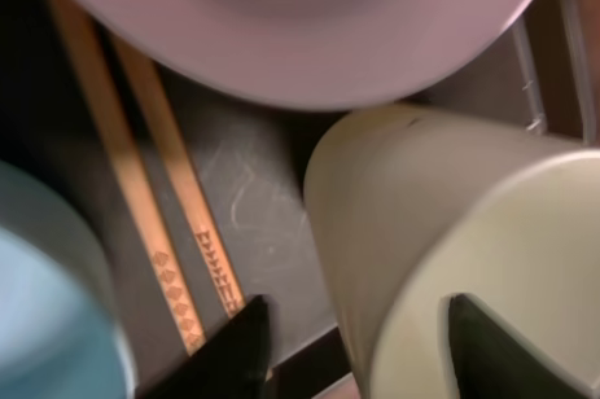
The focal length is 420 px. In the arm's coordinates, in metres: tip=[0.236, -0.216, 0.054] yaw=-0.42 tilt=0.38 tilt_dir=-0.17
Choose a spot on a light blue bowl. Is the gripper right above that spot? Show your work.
Light blue bowl: at (31, 340)
Going straight down, the gripper lands at: (292, 205)
Gap right in the picture ≈ -0.084 m
Gap up in the picture ≈ -0.032 m
Picture right, in the arm's axes = (cos(yaw), sin(yaw)) = (cos(-0.42), sin(-0.42)) = (0.913, -0.408)
Picture up, in the arm's axes = (-sin(yaw), cos(yaw)) = (0.408, 0.913)
Move = gap right × picture right + gap up × picture up = -0.084 × (0.913, -0.408) + (-0.032) × (0.408, 0.913) = (-0.090, 0.005) m
Goal = tip + move = (0.236, -0.216) + (-0.090, 0.005) = (0.146, -0.211) m
Length of the move = √((-0.090)² + 0.005²) = 0.090 m
Lined up (within 0.02 m)? 0.090 ≥ 0.02, so no
